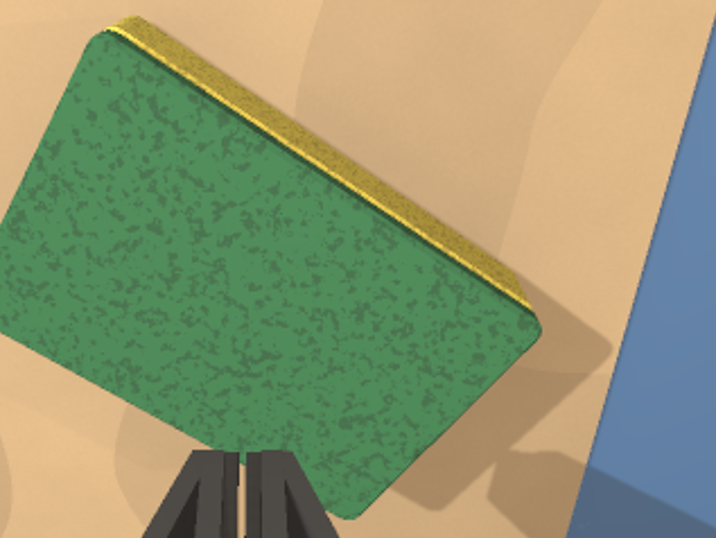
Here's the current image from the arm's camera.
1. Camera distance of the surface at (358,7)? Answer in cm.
Looks like 15 cm.
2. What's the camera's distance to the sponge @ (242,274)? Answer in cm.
14 cm or so.
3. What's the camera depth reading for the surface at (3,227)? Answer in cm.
It's about 13 cm away.
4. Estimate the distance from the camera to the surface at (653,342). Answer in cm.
I'd estimate 18 cm.
